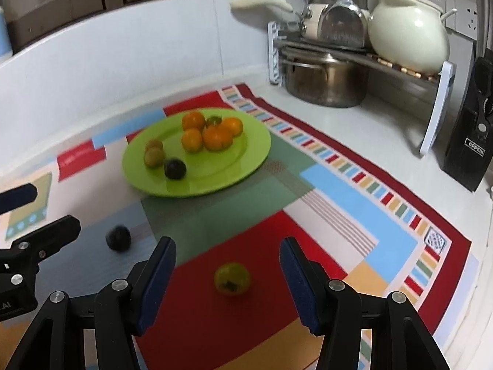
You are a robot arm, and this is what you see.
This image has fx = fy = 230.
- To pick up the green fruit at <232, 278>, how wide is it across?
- About 1.2 in.
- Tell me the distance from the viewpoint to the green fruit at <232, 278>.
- About 6.4 in.
